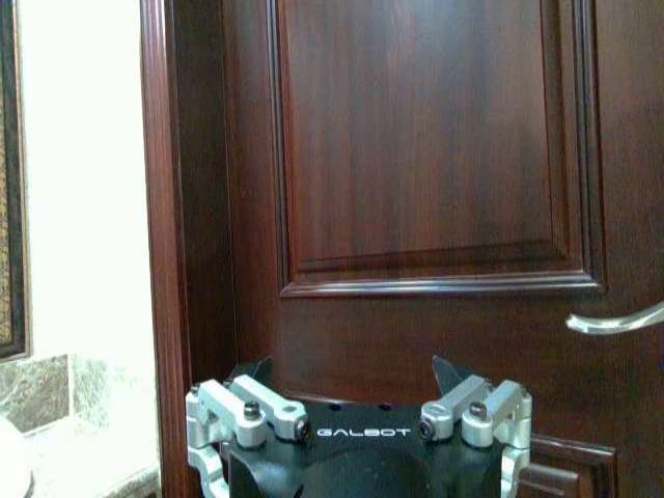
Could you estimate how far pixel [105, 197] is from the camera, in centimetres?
71 centimetres

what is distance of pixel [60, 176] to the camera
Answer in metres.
0.76 metres

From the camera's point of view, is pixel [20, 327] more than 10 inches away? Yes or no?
yes

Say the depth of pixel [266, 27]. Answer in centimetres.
56 centimetres

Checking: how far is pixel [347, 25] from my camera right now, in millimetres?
481 millimetres

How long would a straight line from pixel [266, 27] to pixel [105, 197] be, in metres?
0.44 metres

